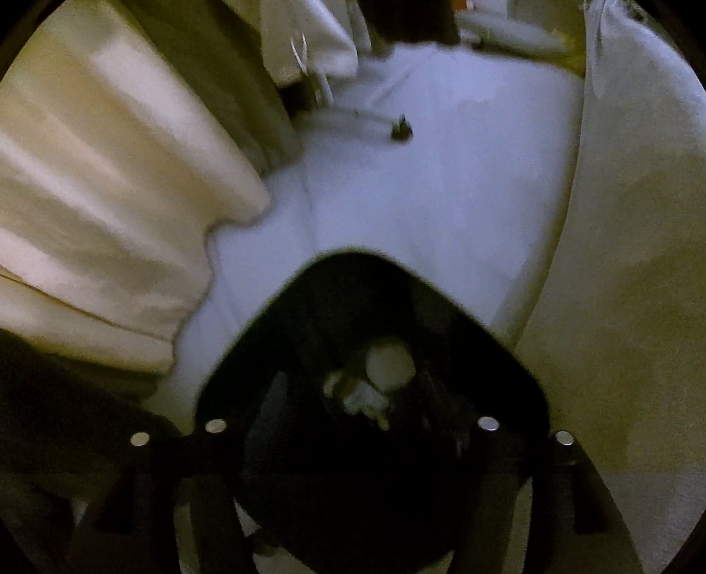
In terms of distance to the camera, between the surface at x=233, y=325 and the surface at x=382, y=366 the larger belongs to the surface at x=233, y=325.
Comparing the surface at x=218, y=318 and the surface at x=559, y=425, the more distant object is the surface at x=218, y=318.
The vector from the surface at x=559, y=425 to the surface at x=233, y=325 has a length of 55.1 cm.
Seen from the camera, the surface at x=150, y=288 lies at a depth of 43.1 cm.
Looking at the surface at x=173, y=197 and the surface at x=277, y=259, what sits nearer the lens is the surface at x=173, y=197.
